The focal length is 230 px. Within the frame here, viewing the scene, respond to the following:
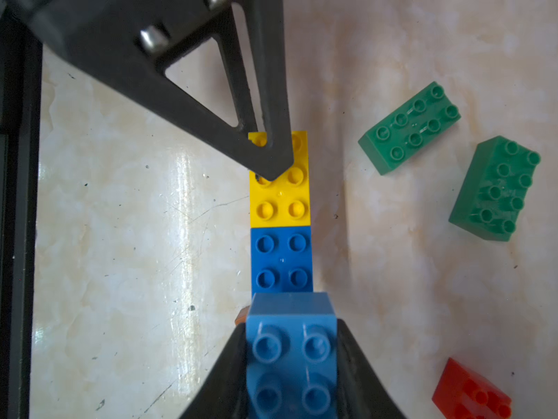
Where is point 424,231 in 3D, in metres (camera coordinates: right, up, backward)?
(0.113, -0.016, -0.176)

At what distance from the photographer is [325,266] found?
0.177m

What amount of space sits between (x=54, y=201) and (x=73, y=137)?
49 millimetres

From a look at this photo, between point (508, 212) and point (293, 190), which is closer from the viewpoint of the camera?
point (293, 190)

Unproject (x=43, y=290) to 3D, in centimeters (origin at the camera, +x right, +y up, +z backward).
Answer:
(-17.4, -5.6, -18.7)

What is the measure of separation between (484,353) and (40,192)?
0.356 meters

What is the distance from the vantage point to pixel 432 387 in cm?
16.9

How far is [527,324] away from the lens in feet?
0.553

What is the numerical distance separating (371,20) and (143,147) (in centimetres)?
20.9

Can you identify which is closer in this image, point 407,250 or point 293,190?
point 293,190

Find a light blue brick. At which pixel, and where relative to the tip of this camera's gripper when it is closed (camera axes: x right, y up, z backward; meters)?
[291, 348], offset (-0.002, 0.004, 0.014)

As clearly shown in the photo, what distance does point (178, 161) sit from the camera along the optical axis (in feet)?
0.614

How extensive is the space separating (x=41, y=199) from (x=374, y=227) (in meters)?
0.256

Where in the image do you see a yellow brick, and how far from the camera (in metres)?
[280, 192], 0.123 metres

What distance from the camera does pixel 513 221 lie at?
0.152 m

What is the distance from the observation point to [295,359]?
3.21 inches

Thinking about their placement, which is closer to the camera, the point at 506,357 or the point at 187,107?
the point at 187,107

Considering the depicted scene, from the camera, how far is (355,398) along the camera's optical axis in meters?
0.063

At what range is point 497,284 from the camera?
6.74 inches
